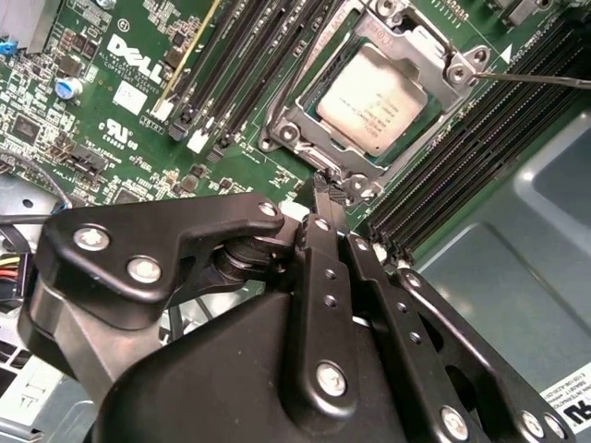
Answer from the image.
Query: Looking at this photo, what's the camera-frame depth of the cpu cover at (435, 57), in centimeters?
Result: roughly 15.6 cm
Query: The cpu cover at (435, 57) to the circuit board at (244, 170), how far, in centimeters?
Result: roughly 10.6 cm
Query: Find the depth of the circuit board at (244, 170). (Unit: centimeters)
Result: roughly 19.7 cm
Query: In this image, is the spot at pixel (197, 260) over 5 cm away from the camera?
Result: yes
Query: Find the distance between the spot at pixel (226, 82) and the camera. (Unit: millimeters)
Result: roughly 171 mm
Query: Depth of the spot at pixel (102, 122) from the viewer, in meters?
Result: roughly 0.182 m
